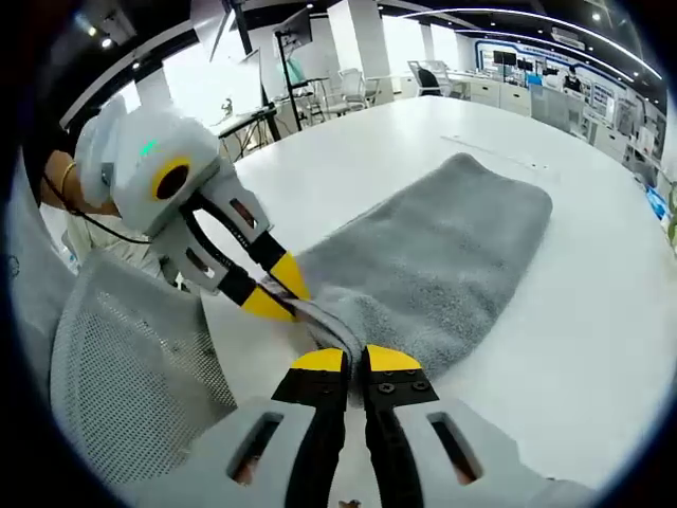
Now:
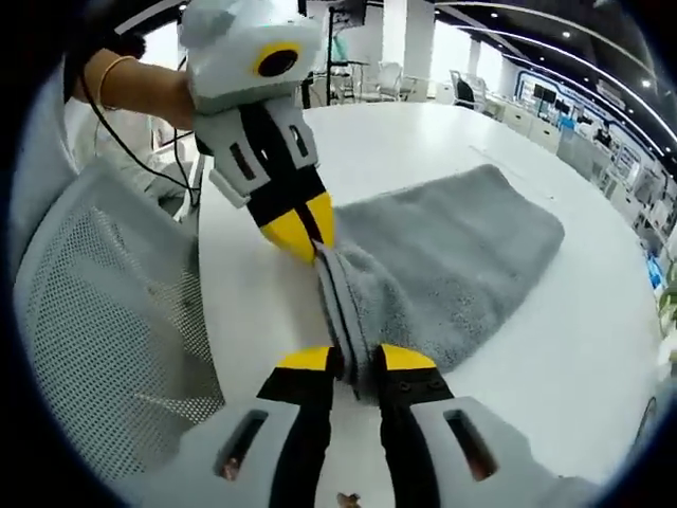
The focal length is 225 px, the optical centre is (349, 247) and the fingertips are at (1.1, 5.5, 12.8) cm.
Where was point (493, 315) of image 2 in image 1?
[483, 312]
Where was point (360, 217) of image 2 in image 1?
[337, 251]
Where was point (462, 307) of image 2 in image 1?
[448, 312]
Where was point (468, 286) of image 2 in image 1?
[451, 289]
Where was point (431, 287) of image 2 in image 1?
[413, 301]
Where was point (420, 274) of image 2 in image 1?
[401, 291]
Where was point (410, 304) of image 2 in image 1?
[396, 323]
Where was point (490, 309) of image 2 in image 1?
[479, 306]
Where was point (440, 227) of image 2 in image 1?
[416, 236]
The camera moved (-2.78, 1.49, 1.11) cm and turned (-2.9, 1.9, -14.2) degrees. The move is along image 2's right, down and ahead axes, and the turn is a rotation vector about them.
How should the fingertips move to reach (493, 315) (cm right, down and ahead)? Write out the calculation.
Match in image 1: (483, 312)
Lens distortion: too large to triangulate
Depth ~ 15.3 cm
Right of the camera ~ 12.0 cm
Down from the camera ~ 5.7 cm
Offset = (right, down, depth) - fingertips = (12.0, 5.7, 15.3) - (1.1, 5.5, 12.8) = (10.9, 0.2, 2.5) cm
Between the fingers? no
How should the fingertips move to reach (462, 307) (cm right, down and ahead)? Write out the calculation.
Match in image 1: (448, 312)
Lens distortion: too large to triangulate
Depth ~ 15.6 cm
Right of the camera ~ 8.9 cm
Down from the camera ~ 4.7 cm
Offset = (right, down, depth) - fingertips = (8.9, 4.7, 15.6) - (1.1, 5.5, 12.8) = (7.8, -0.8, 2.8) cm
Between the fingers? no
